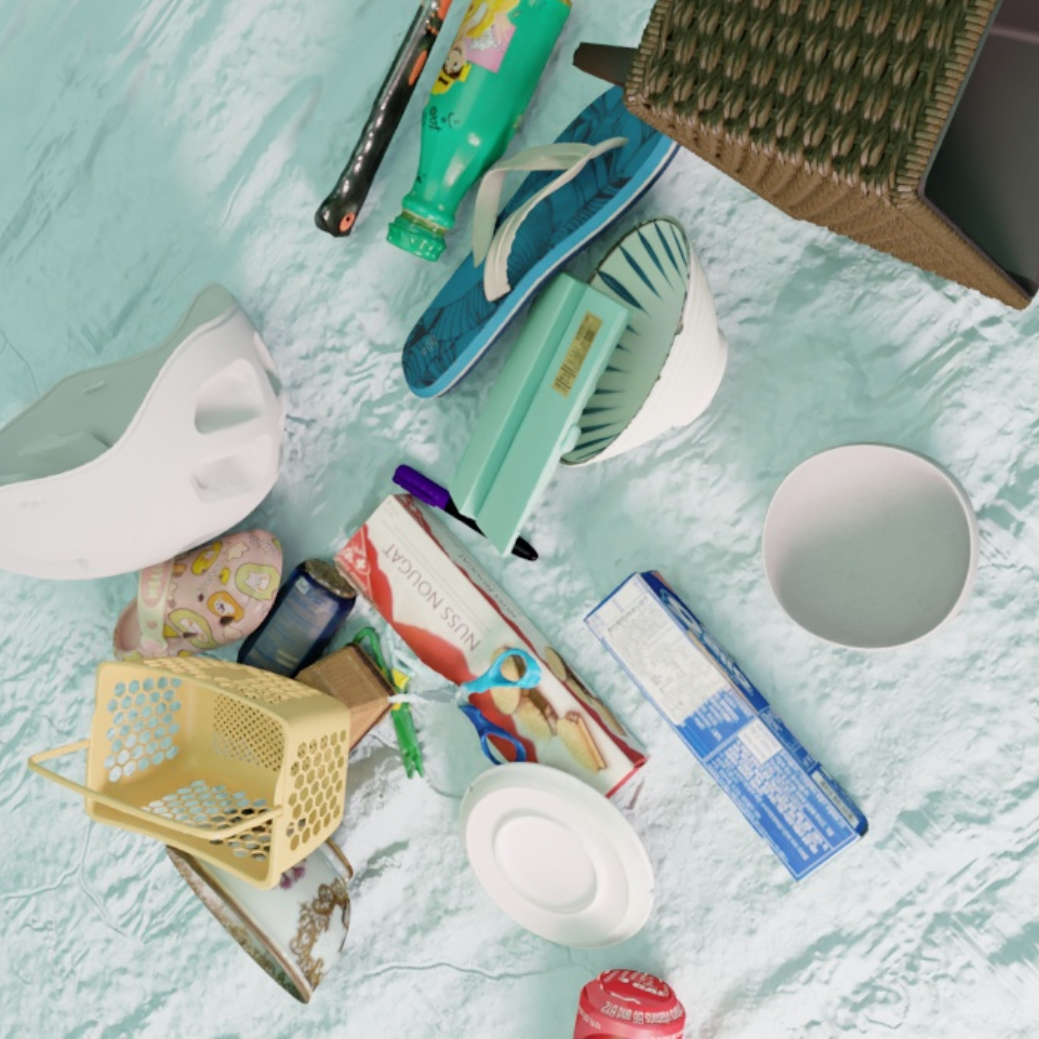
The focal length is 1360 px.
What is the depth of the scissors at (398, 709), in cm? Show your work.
Edge pixels: (357, 632), (423, 775)
Real size across the view ≈ 12.2 cm
Size in pixels = √((423 - 357)² + (775 - 632)²) = 157 px
Depth = focal length · real size / size in pixels = 1360 · 12.2 / 157 = 105.7 cm
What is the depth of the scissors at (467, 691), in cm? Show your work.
Edge pixels: (390, 675), (541, 675)
Real size across the view ≈ 10.9 cm
Size in pixels = 541 - 390 = 151 px
Depth = focal length · real size / size in pixels = 1360 · 10.9 / 151 = 98.2 cm
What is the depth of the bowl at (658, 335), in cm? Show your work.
Edge pixels: (663, 217), (626, 452)
Real size across the view ≈ 15.9 cm
Size in pixels = √((663 - 626)² + (452 - 217)²) = 238 px
Depth = focal length · real size / size in pixels = 1360 · 15.9 / 238 = 90.9 cm
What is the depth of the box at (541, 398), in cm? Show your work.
Edge pixels: (595, 289), (480, 531)
Real size across the view ≈ 18.7 cm
Size in pixels = √((595 - 480)² + (531 - 289)²) = 268 px
Depth = focal length · real size / size in pixels = 1360 · 18.7 / 268 = 94.9 cm
